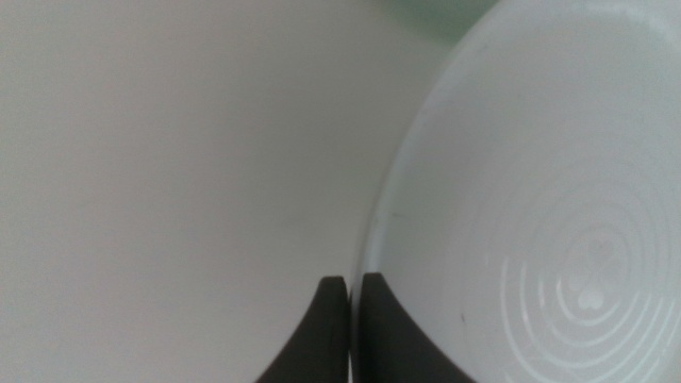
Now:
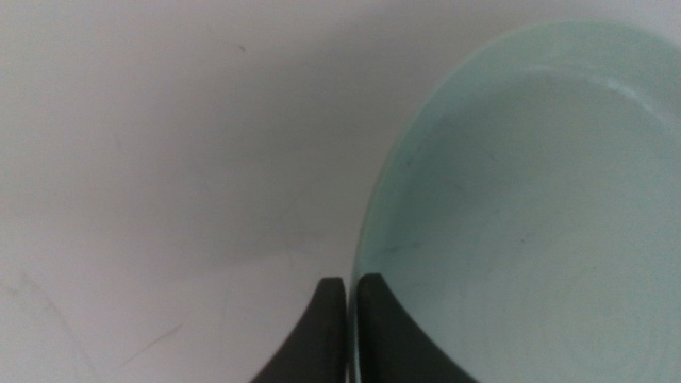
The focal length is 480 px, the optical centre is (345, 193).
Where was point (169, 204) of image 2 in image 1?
[391, 166]
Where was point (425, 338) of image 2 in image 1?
on the gripper
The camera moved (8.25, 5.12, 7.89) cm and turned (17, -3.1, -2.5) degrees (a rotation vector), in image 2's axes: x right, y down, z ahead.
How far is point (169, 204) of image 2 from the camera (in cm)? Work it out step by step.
Match in image 1: (391, 166)
Lens distortion: small
With the camera's turn undone = (391, 166) rotated by (-17, 3.1, 2.5) degrees = (417, 314)
Parallax in x = 417 − 169 = 248 px
Pixels from centre = 417 − 345 = 72 px
Depth = (focal length × move right − pixels from centre × move ahead) ÷ parallax = (480 × 8.25 − 72 × 7.89) ÷ 248 = (3960 − 568.08) ÷ 248 = 3391.92 ÷ 248 = 13.7 cm
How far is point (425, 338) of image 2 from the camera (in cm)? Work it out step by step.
Match in image 1: it moves with the camera, so can't triangulate
Depth ≈ 8.7 cm
